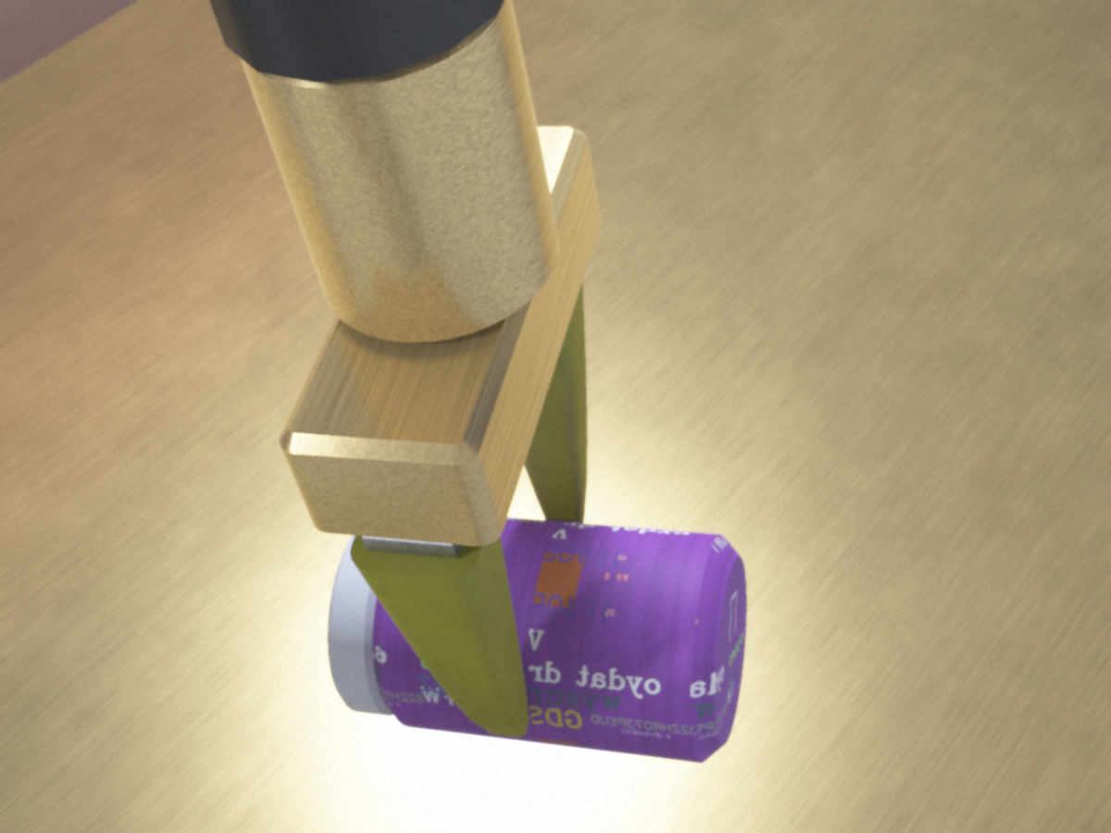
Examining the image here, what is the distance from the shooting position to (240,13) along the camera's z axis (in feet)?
0.984

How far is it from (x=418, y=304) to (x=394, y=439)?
31 millimetres

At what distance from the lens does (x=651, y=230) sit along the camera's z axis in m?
0.808

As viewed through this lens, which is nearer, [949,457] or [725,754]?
[725,754]

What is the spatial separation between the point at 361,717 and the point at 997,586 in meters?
0.275

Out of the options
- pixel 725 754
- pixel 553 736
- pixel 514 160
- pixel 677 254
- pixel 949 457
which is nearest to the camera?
pixel 514 160

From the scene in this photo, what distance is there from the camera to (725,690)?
0.463 m

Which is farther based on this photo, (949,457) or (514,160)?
(949,457)

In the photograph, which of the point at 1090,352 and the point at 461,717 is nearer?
the point at 461,717

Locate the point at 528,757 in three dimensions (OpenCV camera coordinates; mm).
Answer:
(-11, 134, 612)

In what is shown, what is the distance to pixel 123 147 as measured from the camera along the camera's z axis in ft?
2.788

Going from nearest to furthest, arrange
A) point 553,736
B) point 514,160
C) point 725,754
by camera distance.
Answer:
point 514,160 → point 553,736 → point 725,754

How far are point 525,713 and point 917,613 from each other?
26.3 cm

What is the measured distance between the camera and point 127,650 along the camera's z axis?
2.112 feet

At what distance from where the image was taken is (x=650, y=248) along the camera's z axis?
79.9 cm

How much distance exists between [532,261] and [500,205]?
2.2 cm

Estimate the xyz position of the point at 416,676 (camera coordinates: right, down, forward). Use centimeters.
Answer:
(-4.2, 7.8, 46.4)

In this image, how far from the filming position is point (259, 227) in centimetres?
80.9

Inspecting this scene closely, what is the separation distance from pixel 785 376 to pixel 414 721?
326mm

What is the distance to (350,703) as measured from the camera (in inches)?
19.09

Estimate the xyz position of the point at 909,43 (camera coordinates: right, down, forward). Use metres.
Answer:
(0.208, -0.219, 0.911)

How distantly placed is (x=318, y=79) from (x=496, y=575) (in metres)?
0.139

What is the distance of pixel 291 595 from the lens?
0.661 m
